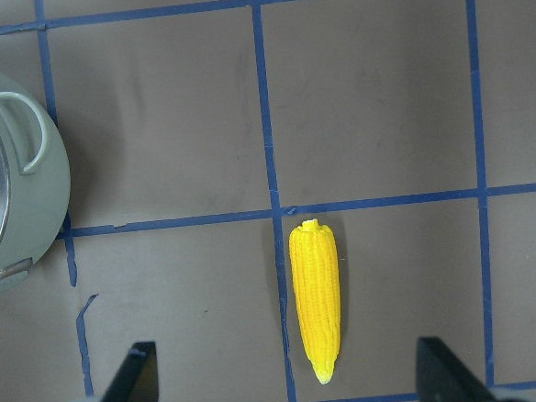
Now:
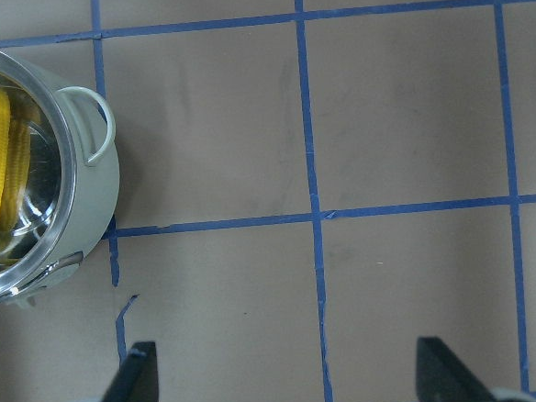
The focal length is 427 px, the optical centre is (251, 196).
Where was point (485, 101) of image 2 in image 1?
[454, 88]
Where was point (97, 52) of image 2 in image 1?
[43, 45]
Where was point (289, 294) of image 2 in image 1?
[250, 291]
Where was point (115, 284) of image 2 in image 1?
[73, 285]
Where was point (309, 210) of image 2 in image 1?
[269, 206]
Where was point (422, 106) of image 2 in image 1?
[387, 96]
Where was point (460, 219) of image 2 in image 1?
[425, 213]
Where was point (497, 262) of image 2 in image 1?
[464, 256]
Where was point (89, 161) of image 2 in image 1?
[25, 170]
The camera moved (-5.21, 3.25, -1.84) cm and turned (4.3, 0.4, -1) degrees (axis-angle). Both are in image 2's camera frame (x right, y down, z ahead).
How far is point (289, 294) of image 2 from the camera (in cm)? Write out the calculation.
Match in image 1: (250, 291)
Lens distortion: small
Corrected for the turn = (250, 291) rotated by (-4.3, -0.4, 1) degrees = (245, 325)
Disparity in x = 245 - 289 = -44 px
Pixels from centre = 245 - 251 = -6 px
Depth = (focal length · move right - pixels from centre · move ahead) / disparity = (427 · (-5.21) - (-6) · (-1.84)) / (-44) = (-2224.67 - 11.04) / (-44) = -2235.71 / (-44) = 50.8 cm
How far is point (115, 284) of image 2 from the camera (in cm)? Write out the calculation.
Match in image 1: (73, 285)
Lens distortion: small
Corrected for the turn = (73, 285) rotated by (-4.3, -0.4, 1) degrees = (64, 316)
Disparity in x = 64 - 115 = -51 px
Pixels from centre = 64 - 251 = -187 px
Depth = (focal length · move right - pixels from centre · move ahead) / disparity = (427 · (-5.21) - (-187) · (-1.84)) / (-51) = (-2224.67 - 344.08) / (-51) = -2568.75 / (-51) = 50.4 cm
